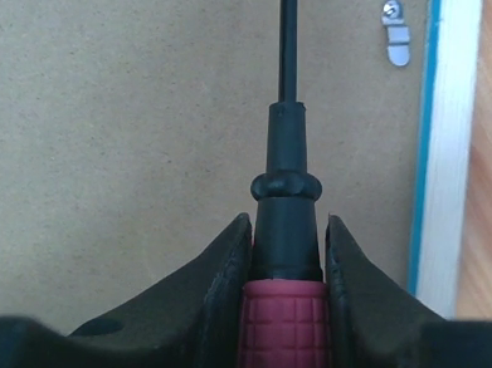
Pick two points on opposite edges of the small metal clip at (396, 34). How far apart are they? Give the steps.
True size ≈ 2.3 cm
Edge pixels: (391, 0), (402, 66)
Size in the image = √((402 − 391)² + (66 − 0)²) = 67 px
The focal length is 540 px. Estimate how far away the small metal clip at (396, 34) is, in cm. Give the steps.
Distance from the camera = focal length × true size / size in the image = 540 × 2.3 / 67 = 18.5 cm
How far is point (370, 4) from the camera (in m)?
0.18
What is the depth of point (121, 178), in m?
0.17
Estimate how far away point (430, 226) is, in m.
0.19
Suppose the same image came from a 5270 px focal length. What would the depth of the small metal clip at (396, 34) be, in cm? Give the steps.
Distance from the camera = focal length × true size / size in the image = 5270 × 2.3 / 67 = 180.9 cm
